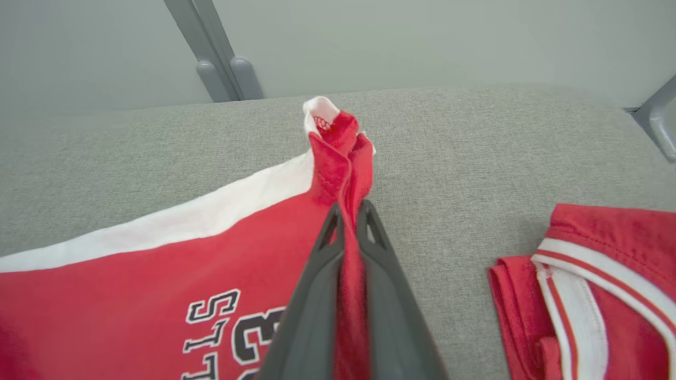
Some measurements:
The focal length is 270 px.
How much extra depth does the spot at pixel 182,96 have over the spot at pixel 546,46? Give it in cm. Round it. Number only. 9
Kindly provide the distance between the garment near 154,265 and the spot at pixel 119,201. Give it in cm. Round it. Number only. 10
Give me the depth of the garment near 154,265. Give it in cm. Round it. Number only. 16
If I'm looking through this camera, how far away is the spot at pixel 121,199? Give it in cm. Round it. Number only. 22
Tell me how far into the scene the spot at pixel 475,228 sits, measured from the camera. Give it in cm. Round it. Number only. 19
